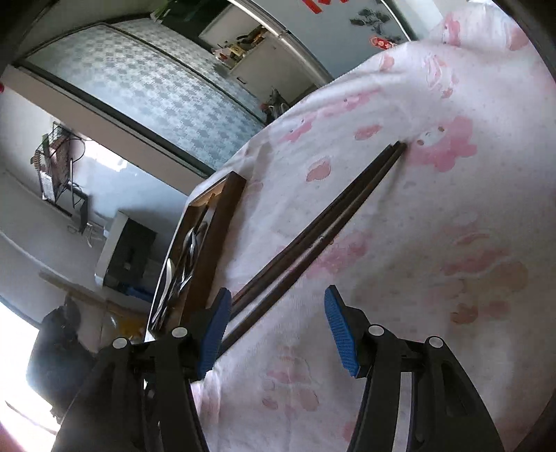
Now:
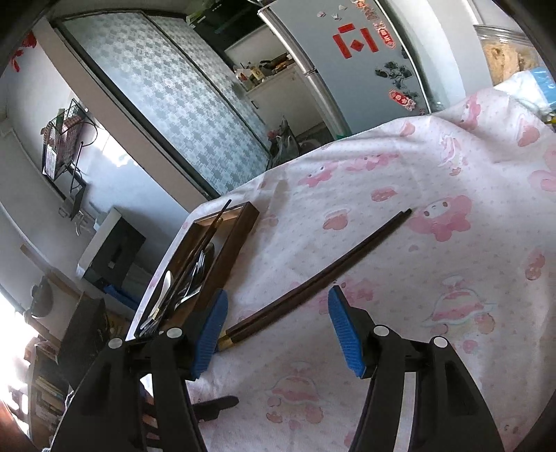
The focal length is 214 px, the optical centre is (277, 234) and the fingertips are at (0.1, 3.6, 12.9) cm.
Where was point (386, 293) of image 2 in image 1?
[382, 244]
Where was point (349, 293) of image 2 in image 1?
[338, 249]
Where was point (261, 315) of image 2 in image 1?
[249, 288]
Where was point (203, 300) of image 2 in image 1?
[196, 281]
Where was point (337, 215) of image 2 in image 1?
[320, 163]
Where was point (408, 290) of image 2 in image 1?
[408, 238]
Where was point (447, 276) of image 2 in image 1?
[456, 214]
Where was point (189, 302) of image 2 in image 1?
[187, 285]
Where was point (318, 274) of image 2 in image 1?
[303, 232]
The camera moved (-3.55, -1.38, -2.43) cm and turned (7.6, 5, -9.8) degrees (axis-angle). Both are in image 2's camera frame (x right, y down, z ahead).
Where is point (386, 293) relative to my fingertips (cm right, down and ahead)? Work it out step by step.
In image 1: (382, 244)
Lens distortion: too large to triangulate
Depth by eye ≈ 14.9 cm
Right of the camera ≈ 8.6 cm
Down from the camera ≈ 4.7 cm
From the fingertips = (right, down, depth) − fingertips = (8.6, 4.7, 14.9) − (0.1, 3.6, 12.9) = (8.5, 1.1, 2.0) cm
Would the fingertips close on that exact spot? no
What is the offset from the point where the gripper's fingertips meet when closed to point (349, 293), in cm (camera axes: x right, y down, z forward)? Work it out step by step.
In image 1: (338, 249)
Lens distortion: too large to triangulate
Depth by eye ≈ 16.9 cm
Right of the camera ≈ 6.2 cm
Down from the camera ≈ 5.0 cm
From the fingertips = (right, down, depth) − fingertips = (6.2, 5.0, 16.9) − (0.1, 3.6, 12.9) = (6.1, 1.4, 4.0) cm
Would the fingertips close on that exact spot? no
